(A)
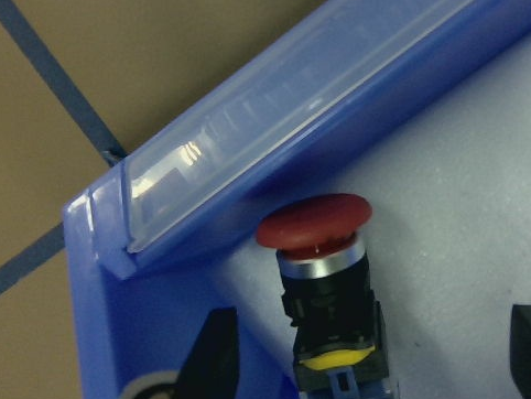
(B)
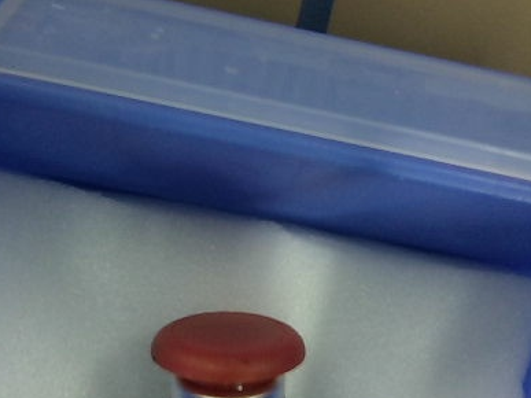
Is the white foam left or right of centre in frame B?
left

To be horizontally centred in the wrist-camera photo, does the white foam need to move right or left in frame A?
left

